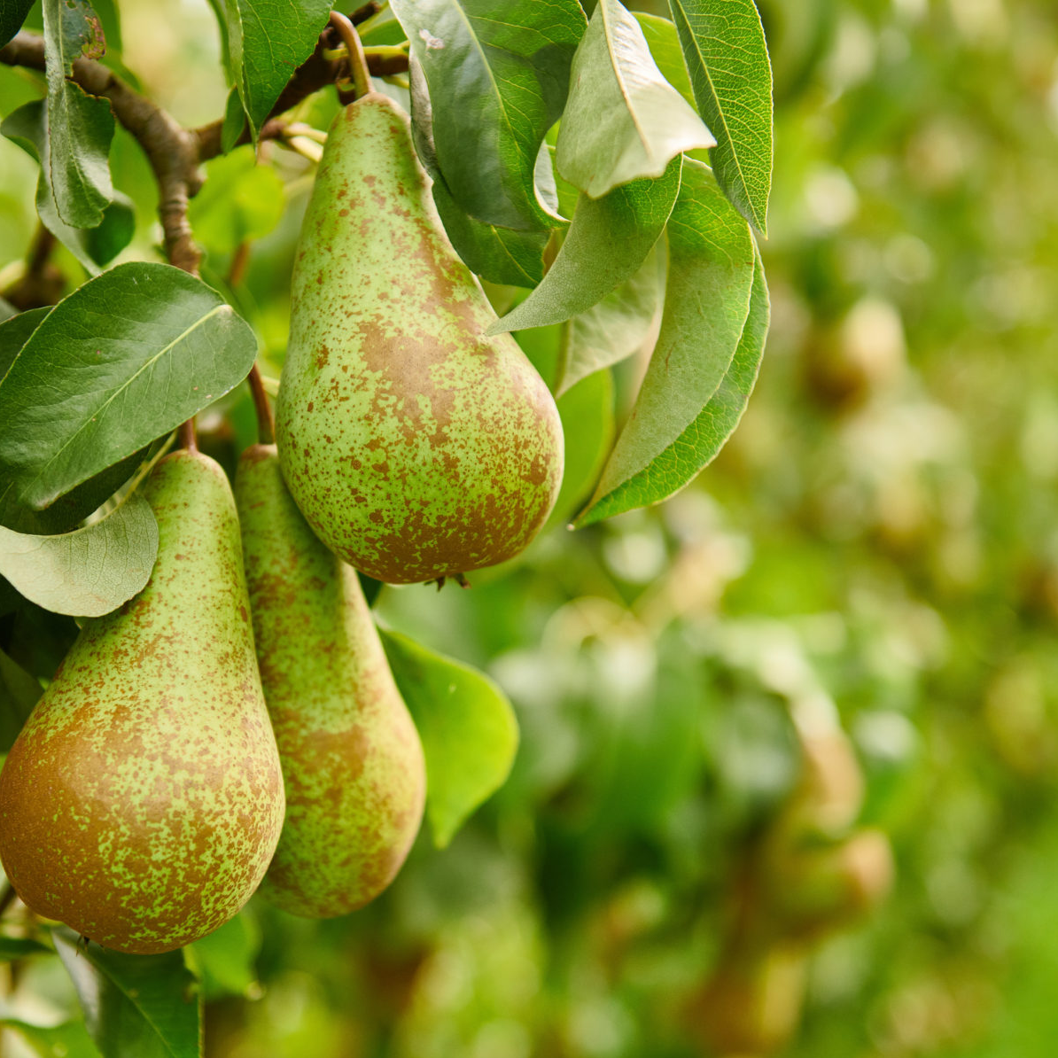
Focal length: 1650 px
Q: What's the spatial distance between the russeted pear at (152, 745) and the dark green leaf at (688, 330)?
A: 15.9 cm.
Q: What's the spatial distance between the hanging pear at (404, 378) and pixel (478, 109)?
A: 7.0 cm.
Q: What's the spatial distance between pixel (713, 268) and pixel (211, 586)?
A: 14.4 cm.
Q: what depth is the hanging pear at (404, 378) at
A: 37.8 cm.
